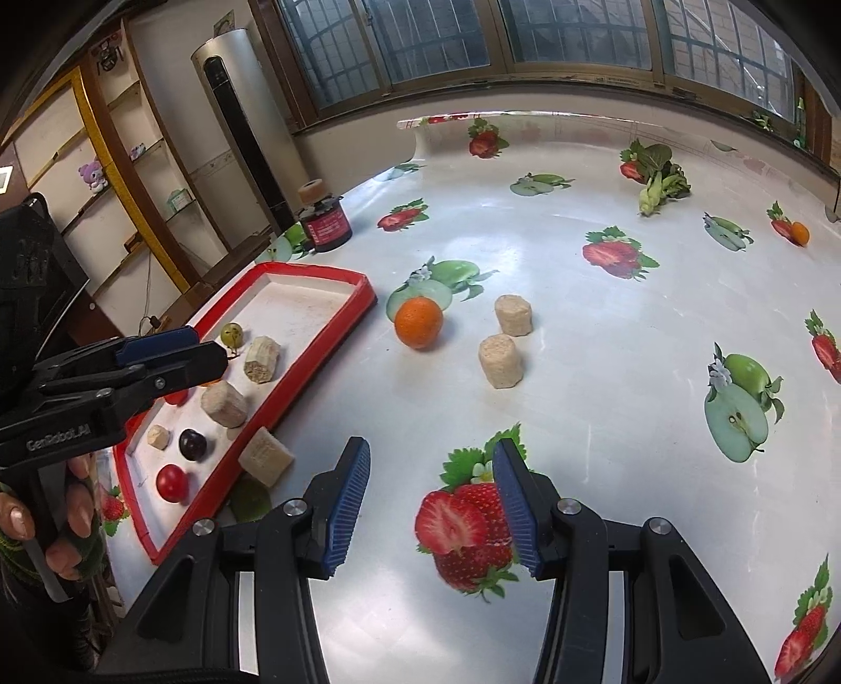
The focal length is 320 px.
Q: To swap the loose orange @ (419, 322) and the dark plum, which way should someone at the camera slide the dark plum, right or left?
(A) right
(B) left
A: A
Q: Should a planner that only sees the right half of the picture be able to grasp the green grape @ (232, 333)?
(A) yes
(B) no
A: B
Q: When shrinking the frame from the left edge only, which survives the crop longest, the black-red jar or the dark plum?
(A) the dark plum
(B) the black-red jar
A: B
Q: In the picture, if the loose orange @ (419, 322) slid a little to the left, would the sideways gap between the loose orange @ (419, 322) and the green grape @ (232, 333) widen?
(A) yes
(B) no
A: B
